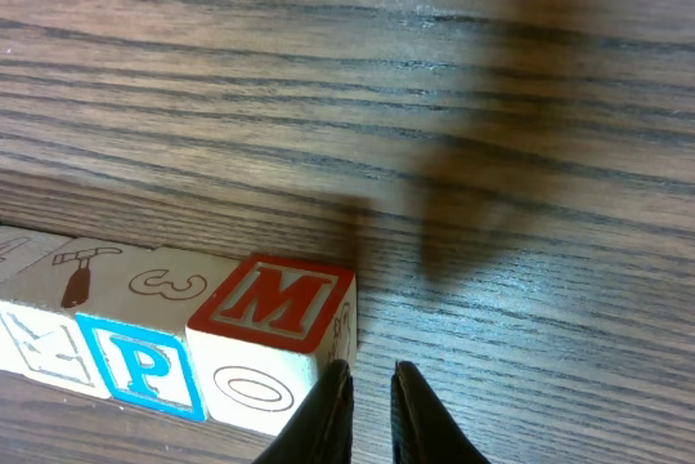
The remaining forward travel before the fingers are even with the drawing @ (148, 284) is 0.019 metres.
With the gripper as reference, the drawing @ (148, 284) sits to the left.
